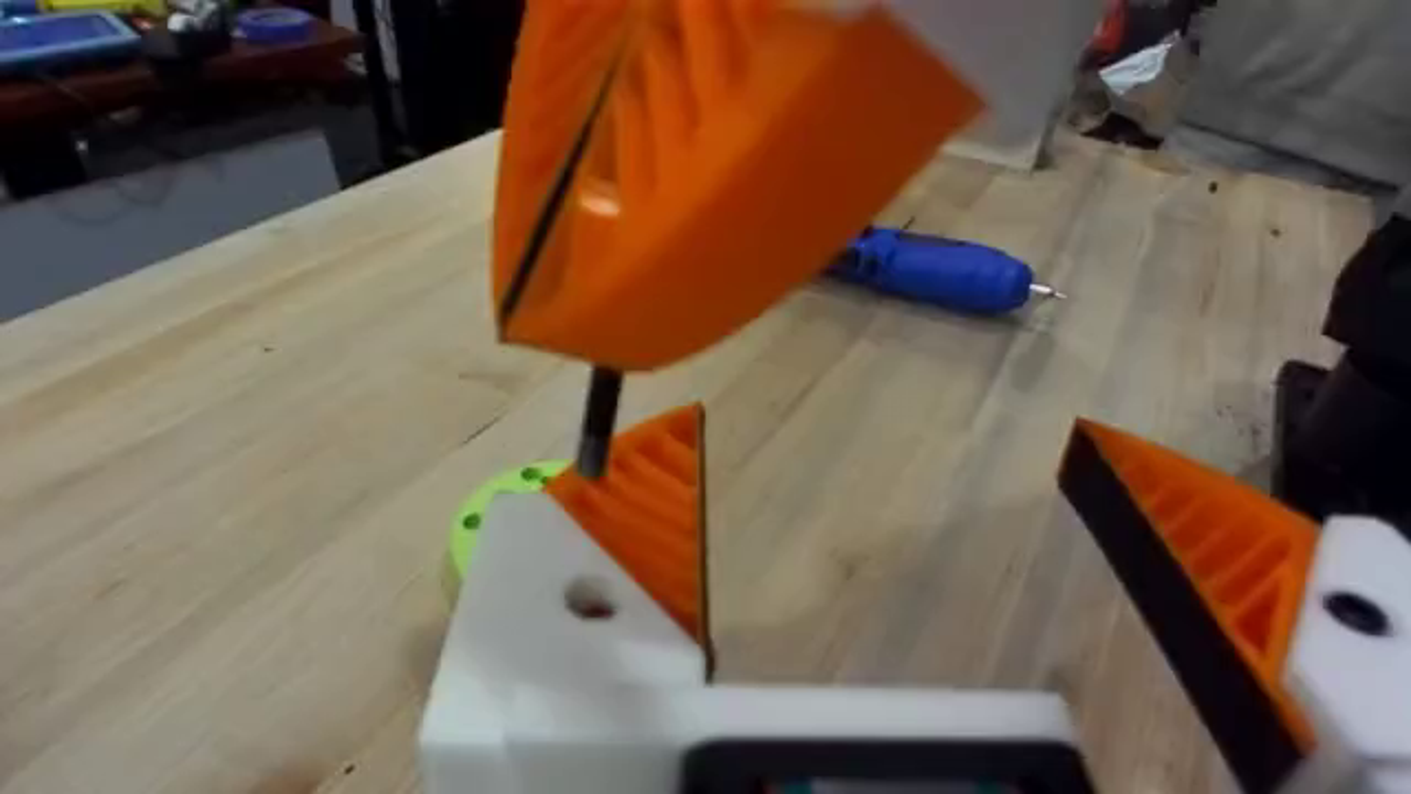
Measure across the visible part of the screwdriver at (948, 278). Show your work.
True size: about 4.4 cm
Edges: (943, 304), (956, 242)
Size in the image = sqrt((956 - 943)^2 + (304 - 242)^2) = 63 px
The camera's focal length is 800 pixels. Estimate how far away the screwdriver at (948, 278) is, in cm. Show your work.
Distance = focal length * true size / size in the image = 800 * 4.4 / 63 = 55.9 cm
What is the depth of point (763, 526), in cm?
39.9
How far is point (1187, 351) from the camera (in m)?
0.543
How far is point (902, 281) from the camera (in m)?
0.566
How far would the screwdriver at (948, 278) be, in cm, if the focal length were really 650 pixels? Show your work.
Distance = focal length * true size / size in the image = 650 * 4.4 / 63 = 45.4 cm
